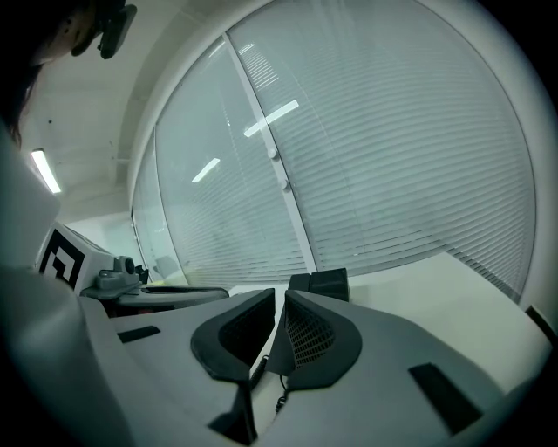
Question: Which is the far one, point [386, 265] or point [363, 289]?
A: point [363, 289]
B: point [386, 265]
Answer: B

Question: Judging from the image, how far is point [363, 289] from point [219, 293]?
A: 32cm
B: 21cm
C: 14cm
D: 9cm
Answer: A

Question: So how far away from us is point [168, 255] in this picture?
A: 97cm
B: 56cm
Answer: A

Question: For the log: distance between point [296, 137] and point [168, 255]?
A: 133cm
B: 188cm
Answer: A

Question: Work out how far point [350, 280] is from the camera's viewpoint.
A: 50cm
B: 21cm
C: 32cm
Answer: C

